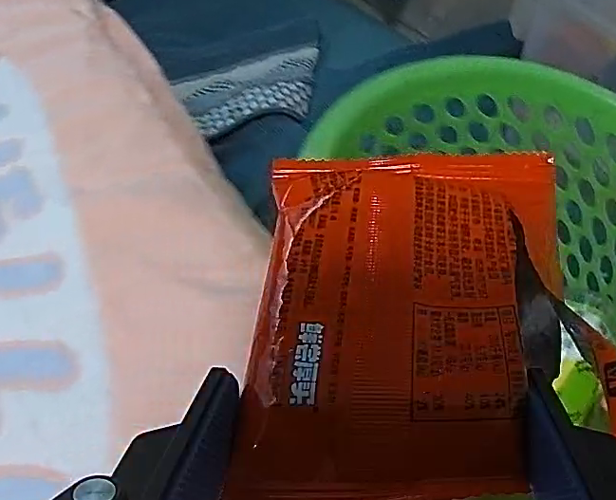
Estimate the camera's range to the surface at (312,44). Report lengths in cm. Leave out the unit. 86.9
Estimate the camera's range to the surface at (231,488). Report lengths in cm. Leave out the unit. 11.2
Estimate the camera's range to the surface at (35,407). Report lengths in cm. Leave out the unit. 19.6
Estimate the camera's range to the surface at (97,446). Report lengths in cm. Leave out the unit. 18.9
Estimate the camera's range to the surface at (585,58). Report lengths in cm. Leave out the unit. 56.8
Estimate the camera's range to the surface at (215,346). Report lengths in cm. Leave out the unit. 21.5
